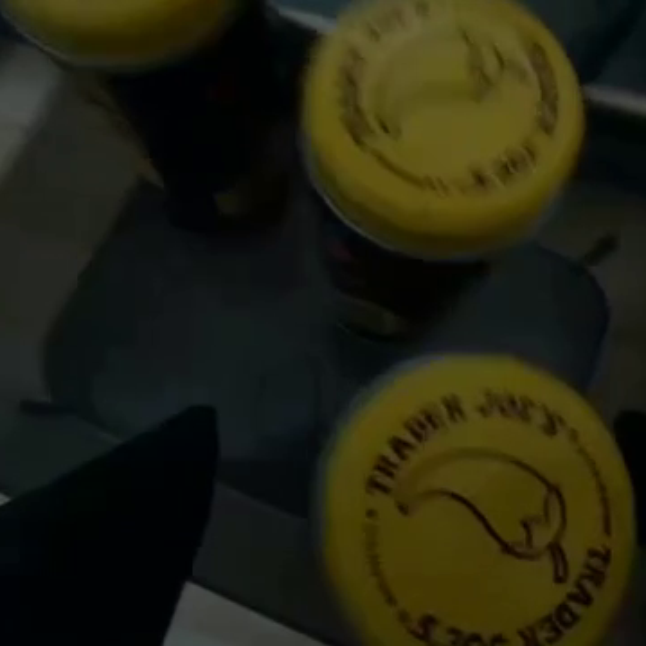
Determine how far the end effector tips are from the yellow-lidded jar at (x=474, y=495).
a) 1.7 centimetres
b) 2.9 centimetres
b

